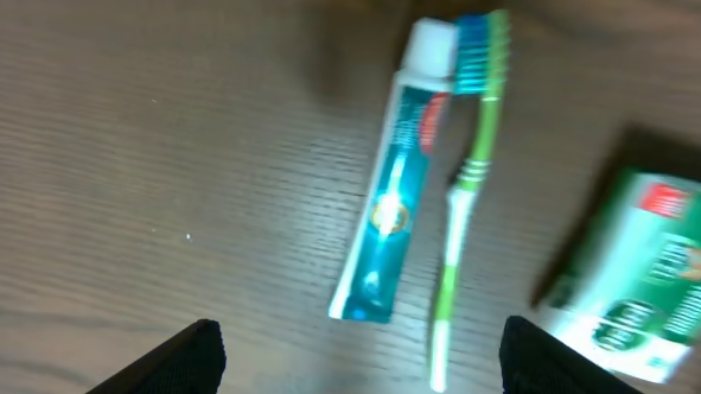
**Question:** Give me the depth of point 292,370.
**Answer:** 22.5 centimetres

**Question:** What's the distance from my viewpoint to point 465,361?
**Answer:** 21.0 centimetres

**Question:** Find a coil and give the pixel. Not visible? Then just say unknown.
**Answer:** unknown

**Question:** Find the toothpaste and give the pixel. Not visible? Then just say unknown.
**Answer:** 396,189

